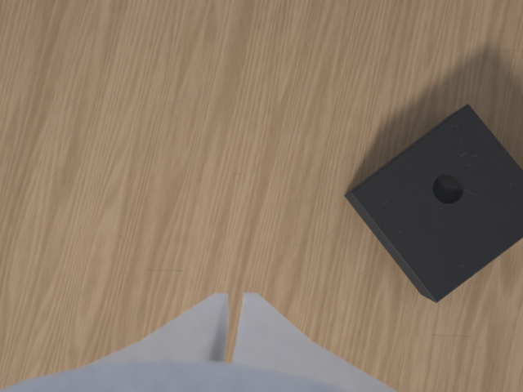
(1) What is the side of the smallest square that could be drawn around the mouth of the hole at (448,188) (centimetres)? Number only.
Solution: 1.6
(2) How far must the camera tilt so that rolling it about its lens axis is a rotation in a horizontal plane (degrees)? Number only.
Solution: 4
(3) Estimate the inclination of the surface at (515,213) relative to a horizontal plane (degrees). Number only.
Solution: 0
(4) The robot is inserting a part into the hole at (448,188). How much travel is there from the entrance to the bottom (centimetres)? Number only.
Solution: 0.4
